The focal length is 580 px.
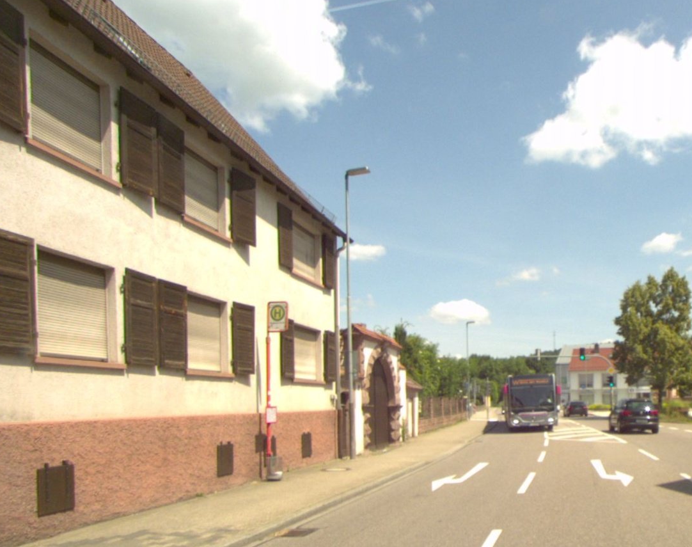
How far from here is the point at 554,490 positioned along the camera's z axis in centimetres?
979

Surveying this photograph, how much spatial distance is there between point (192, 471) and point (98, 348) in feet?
8.50

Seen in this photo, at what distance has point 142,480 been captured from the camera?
9.31 m

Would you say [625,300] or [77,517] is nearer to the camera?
[77,517]

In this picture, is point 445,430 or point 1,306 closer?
point 1,306

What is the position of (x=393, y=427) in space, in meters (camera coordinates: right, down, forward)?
(1.93, 6.07, 23.07)

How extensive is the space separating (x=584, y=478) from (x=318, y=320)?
26.9ft

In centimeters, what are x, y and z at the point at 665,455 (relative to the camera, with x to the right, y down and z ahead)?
(927, 505, 1476)

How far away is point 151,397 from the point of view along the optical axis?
992 cm

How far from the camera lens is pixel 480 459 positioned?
16843 mm

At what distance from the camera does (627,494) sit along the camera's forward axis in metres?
8.74

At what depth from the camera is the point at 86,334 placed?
9.19 metres

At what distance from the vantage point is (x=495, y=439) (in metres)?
24.5

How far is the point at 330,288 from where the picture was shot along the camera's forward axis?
1706 centimetres

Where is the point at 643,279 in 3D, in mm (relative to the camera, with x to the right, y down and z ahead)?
(22138, -95, 40560)

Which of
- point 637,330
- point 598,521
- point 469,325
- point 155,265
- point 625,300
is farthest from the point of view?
point 469,325

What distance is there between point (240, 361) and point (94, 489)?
4187 mm

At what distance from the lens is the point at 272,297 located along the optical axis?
14.0m

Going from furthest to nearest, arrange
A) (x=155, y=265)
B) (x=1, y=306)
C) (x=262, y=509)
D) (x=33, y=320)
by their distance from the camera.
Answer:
1. (x=155, y=265)
2. (x=262, y=509)
3. (x=33, y=320)
4. (x=1, y=306)

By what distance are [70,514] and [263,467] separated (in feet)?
16.4

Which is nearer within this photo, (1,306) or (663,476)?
(1,306)

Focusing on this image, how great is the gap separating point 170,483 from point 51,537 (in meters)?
2.27

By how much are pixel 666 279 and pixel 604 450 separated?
93.2ft
